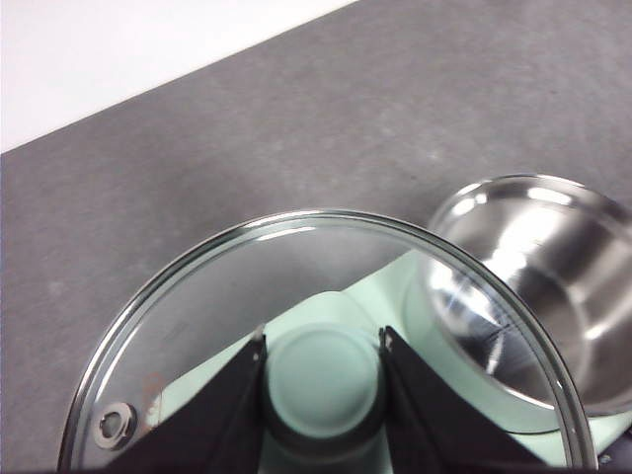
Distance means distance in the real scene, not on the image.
Query: What is the Euclidean distance between the spot at (75, 317) and the spot at (558, 182)? Roughly is fine.
Result: About 41 cm
Query: What is the Euclidean distance between the spot at (274, 353) and the spot at (471, 143)? Roughly is fine.
Result: About 46 cm
Query: What is the Euclidean distance between the spot at (7, 153) and the spot at (100, 279)? Roughly is fine.
Result: About 21 cm
Query: Estimate the camera's range to the spot at (42, 384). Roughly is fine.
Result: About 38 cm
Query: Camera distance of the spot at (100, 279)? Roughly is fine.
Result: About 43 cm
Query: Estimate the distance between the camera and the spot at (274, 353). Roughly is fine.
Result: About 10 cm
Query: What depth does the camera see the spot at (471, 143) at? Roughly is fine.
Result: About 51 cm
